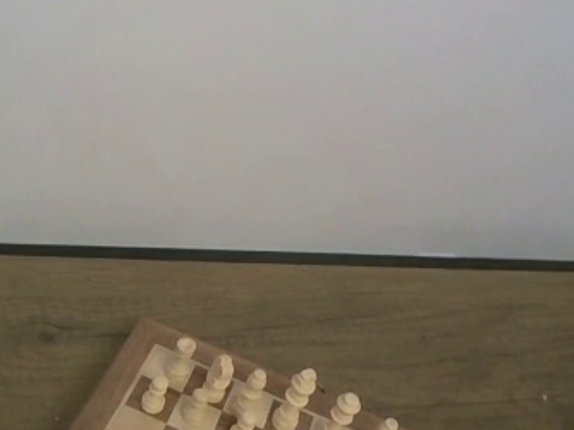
sensor-to-point at (179,110) distance = 55.9 cm
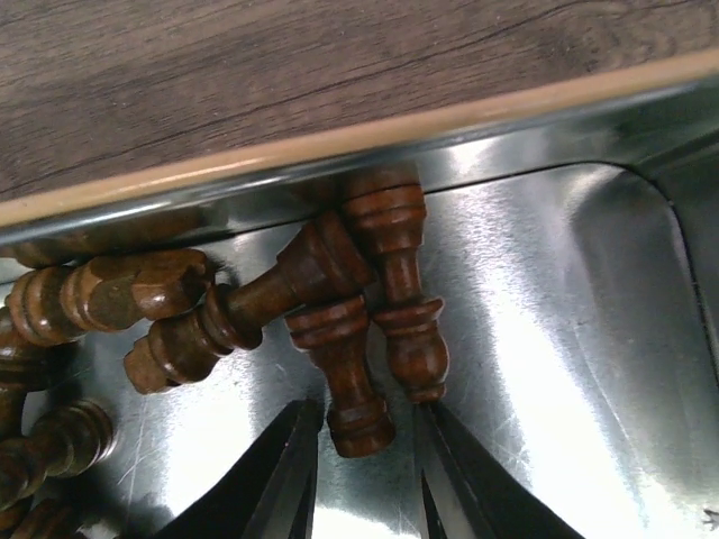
sensor-to-point at (412,215) distance = 8.8 cm
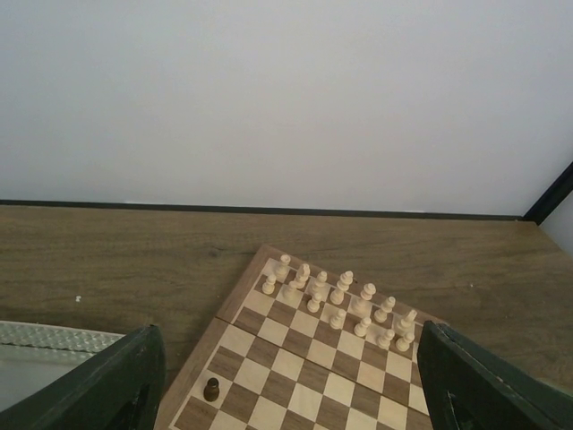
sensor-to-point at (86,171) distance = 52.5 cm
